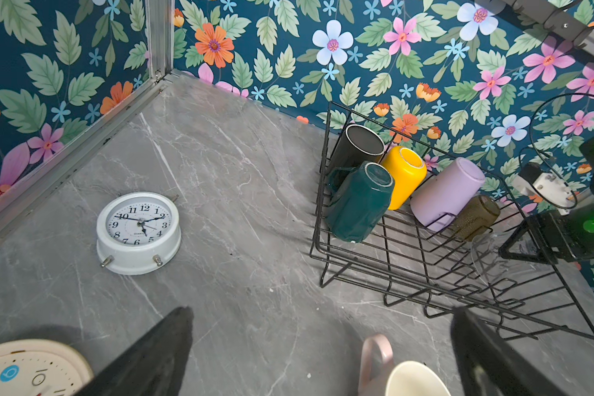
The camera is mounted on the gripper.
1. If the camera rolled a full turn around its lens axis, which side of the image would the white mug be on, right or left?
Right.
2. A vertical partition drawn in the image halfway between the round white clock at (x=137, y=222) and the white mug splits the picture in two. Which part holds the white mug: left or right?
Right.
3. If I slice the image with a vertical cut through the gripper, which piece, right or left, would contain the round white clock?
Left.
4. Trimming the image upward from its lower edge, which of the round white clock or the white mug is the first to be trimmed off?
The white mug.
